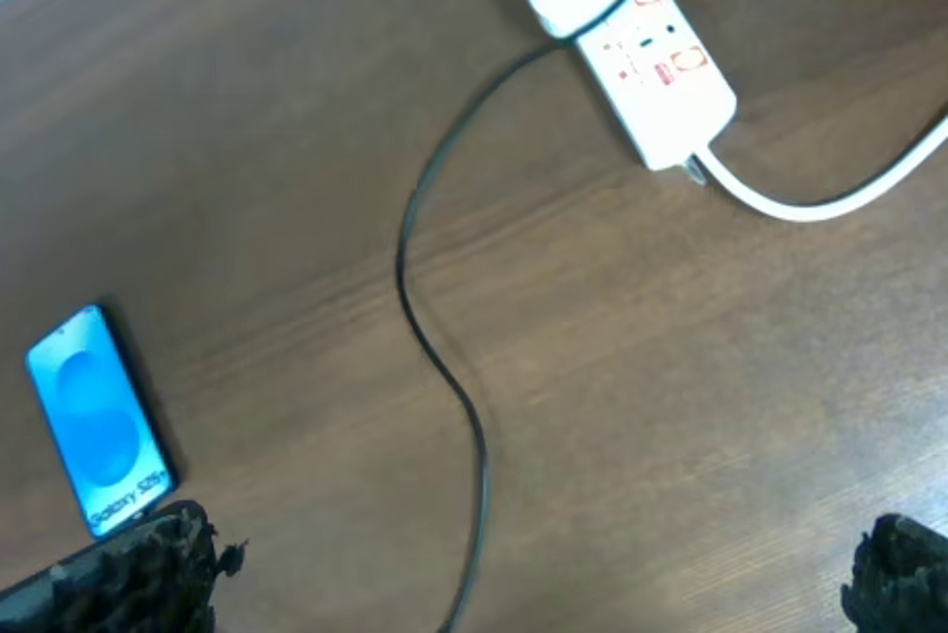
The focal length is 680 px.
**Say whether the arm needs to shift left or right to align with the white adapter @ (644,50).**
right

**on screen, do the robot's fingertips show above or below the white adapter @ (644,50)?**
below

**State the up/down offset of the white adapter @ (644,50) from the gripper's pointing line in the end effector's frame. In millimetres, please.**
up by 35mm

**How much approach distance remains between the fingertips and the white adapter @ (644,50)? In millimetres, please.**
375mm

